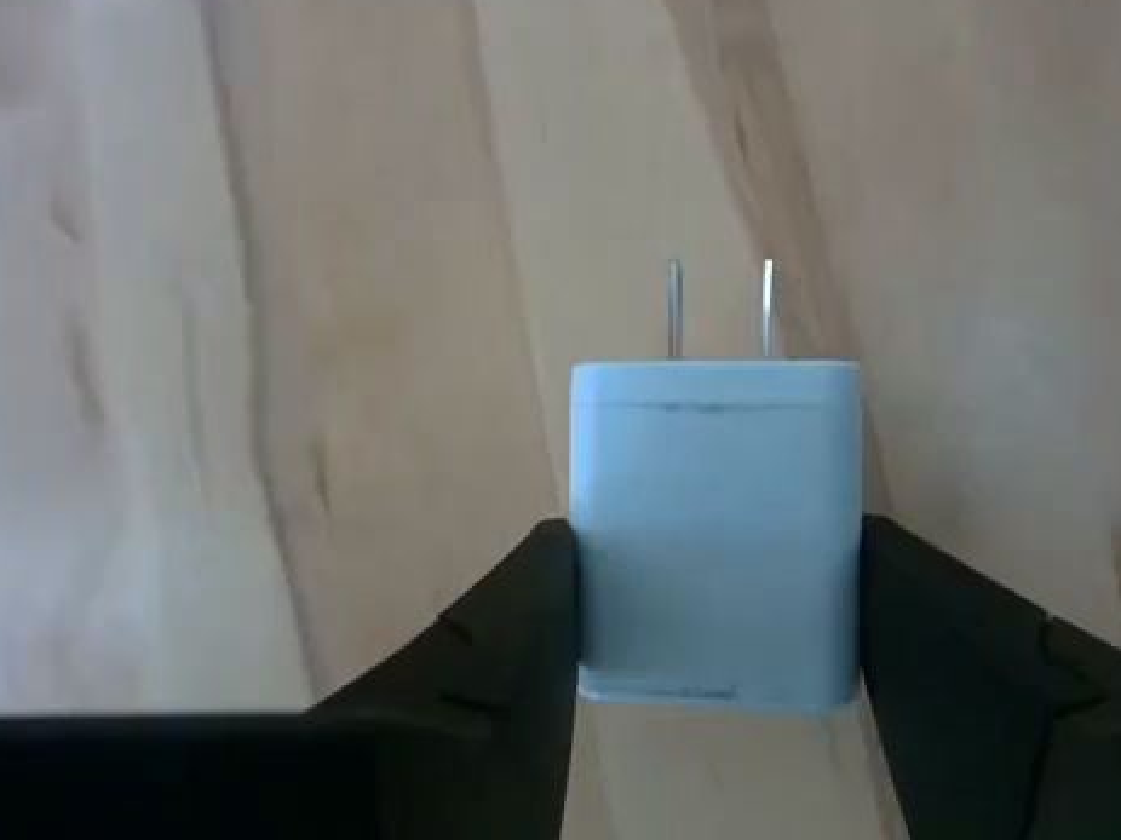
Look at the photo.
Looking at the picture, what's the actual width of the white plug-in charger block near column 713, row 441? about 3.5 cm
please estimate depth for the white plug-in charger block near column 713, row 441 about 9.7 cm
